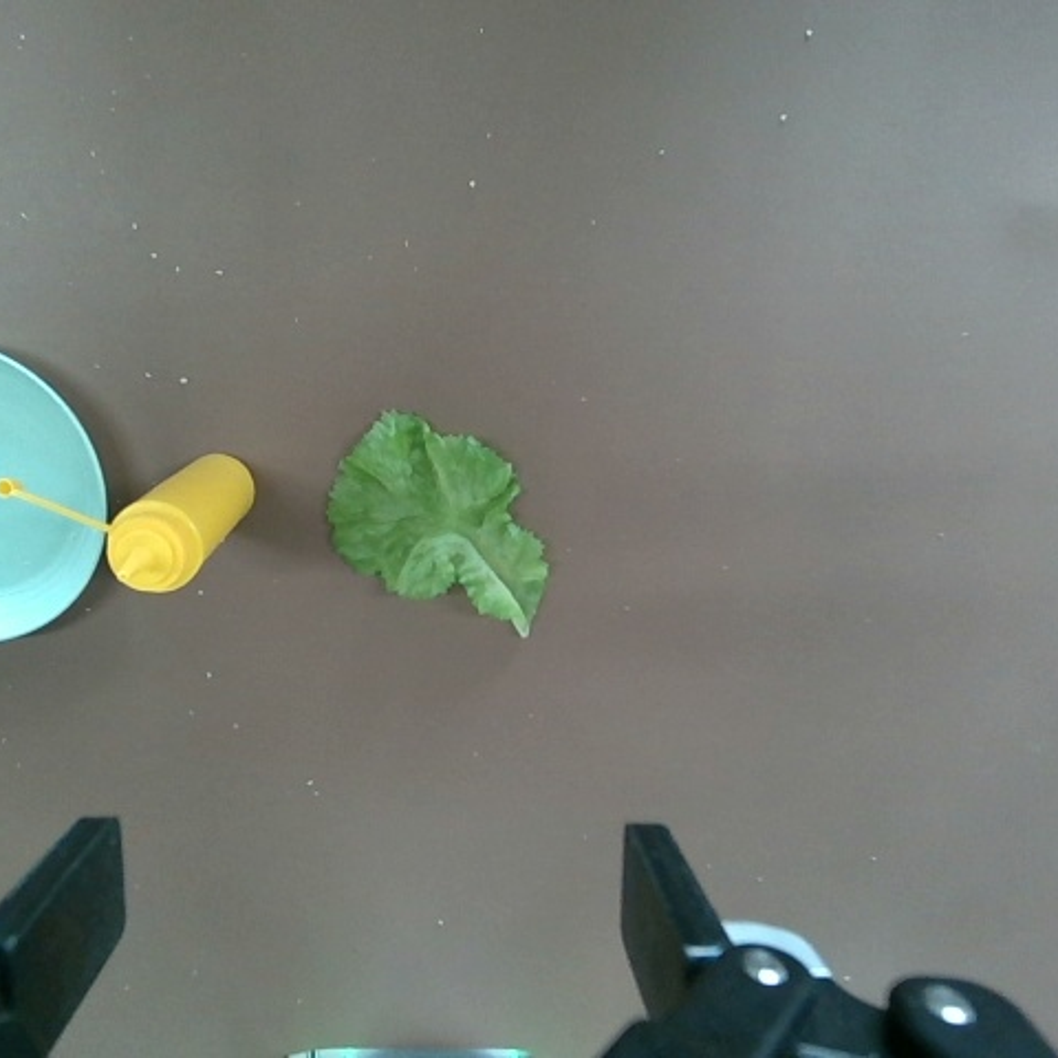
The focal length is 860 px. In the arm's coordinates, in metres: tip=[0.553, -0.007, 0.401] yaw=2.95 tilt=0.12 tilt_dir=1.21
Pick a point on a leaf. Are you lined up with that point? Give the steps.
Leaf: pixel (419, 497)
Spot straight below the gripper: (426, 483)
Error right in the image ≈ -0.003 m
Error up in the image ≈ -0.009 m
Image right, in the arm's axes = (cos(yaw), sin(yaw)) = (cos(2.95), sin(2.95)) = (-0.982, 0.190)
Image up, in the arm's axes = (-sin(yaw), cos(yaw)) = (-0.190, -0.982)
Move = error right × image right + error up × image up = -0.003 × (-0.982, 0.190) + (-0.009) × (-0.190, -0.982) = (0.005, 0.008) m
Target = tip + move = (0.553, -0.007) + (0.005, 0.008) = (0.558, 0.001) m
Length of the move = √(0.005² + 0.008²) = 0.009 m
Lined up (within 0.02 m)? 0.009 < 0.02, so yes
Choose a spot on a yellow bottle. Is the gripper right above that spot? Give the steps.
Yellow bottle: pixel (164, 534)
Spot straight below the gripper: (426, 483)
Error right in the image ≈ -0.124 m
Error up in the image ≈ 0.002 m
Image right, in the arm's axes = (cos(yaw), sin(yaw)) = (cos(2.95), sin(2.95)) = (-0.982, 0.190)
Image up, in the arm's axes = (-sin(yaw), cos(yaw)) = (-0.190, -0.982)
Move = error right × image right + error up × image up = -0.124 × (-0.982, 0.190) + 0.002 × (-0.190, -0.982) = (0.121, -0.026) m
Target = tip + move = (0.553, -0.007) + (0.121, -0.026) = (0.674, -0.033) m
Length of the move = √(0.121² + (-0.026)²) = 0.124 m
Lined up (within 0.02 m)? 0.124 ≥ 0.02, so no
